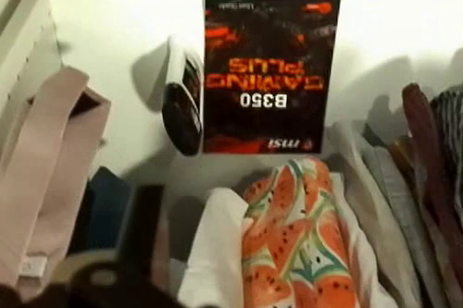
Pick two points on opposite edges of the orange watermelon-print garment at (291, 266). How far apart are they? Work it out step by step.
Physical size ≈ 10.1 cm
Endpoints: (244, 278), (348, 252)
Apparent size = √((348 - 244)² + (278 - 252)²) = 107 px
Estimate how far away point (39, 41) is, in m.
0.67
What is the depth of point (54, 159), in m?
0.47
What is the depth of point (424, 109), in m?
0.65
